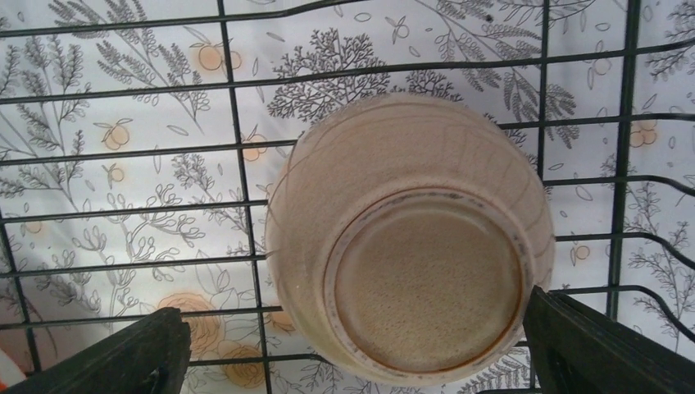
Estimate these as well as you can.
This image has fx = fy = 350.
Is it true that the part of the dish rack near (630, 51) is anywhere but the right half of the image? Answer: no
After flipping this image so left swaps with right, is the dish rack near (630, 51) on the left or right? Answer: left
